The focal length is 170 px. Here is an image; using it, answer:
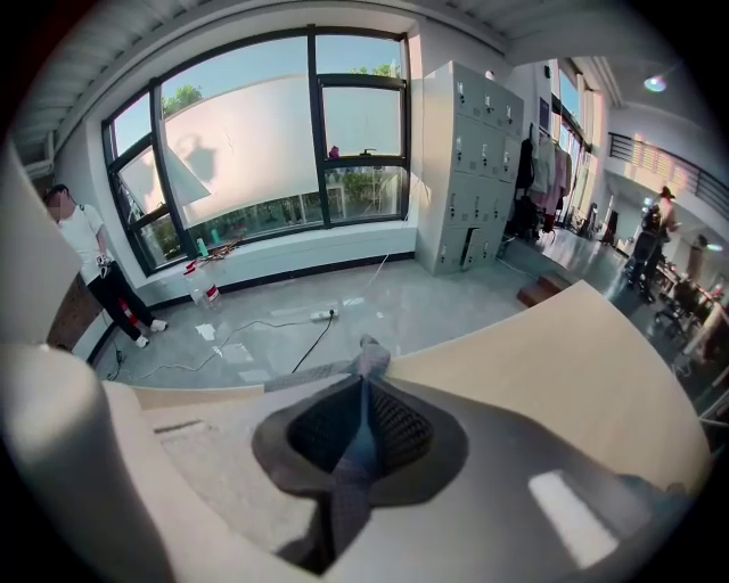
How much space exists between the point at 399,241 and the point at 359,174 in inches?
33.03

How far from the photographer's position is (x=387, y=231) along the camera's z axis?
172.0 cm

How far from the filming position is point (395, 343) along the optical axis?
1057 mm

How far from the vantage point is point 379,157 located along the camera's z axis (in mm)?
1497

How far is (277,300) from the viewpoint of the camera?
145.9 cm

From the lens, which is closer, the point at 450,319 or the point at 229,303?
the point at 450,319

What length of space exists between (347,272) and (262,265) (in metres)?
0.881

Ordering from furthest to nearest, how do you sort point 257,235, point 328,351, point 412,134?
point 257,235 > point 412,134 > point 328,351

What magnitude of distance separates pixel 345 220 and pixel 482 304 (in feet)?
5.207

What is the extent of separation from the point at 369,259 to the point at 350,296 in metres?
0.588

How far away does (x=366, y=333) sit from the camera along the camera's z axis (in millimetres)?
1134

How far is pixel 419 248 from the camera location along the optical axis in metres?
1.781

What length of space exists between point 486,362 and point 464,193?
1.534 m

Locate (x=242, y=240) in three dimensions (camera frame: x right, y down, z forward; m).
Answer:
(-1.353, -0.560, 1.599)

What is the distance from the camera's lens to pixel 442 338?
3.478ft

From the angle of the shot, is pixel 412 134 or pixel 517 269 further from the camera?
pixel 517 269

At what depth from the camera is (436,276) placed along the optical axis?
164.0cm

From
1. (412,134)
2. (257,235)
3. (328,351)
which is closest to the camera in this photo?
(328,351)

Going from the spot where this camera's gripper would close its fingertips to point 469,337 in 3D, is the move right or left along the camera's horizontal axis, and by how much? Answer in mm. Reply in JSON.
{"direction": "right", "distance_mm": 119}

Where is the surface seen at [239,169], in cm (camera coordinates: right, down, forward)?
(-123.1, -120.2, 123.6)

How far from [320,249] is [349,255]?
0.987 feet

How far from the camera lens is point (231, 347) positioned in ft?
3.392

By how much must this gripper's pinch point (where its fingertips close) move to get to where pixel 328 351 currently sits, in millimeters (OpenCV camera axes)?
(-226, 318, 923)

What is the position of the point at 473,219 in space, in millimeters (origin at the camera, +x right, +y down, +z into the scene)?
(980, -666, 1352)

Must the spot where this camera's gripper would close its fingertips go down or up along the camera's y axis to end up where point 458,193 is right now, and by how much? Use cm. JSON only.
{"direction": "up", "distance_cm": 85.5}

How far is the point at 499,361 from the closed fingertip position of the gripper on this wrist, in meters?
0.145

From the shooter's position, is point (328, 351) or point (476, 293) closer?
point (328, 351)
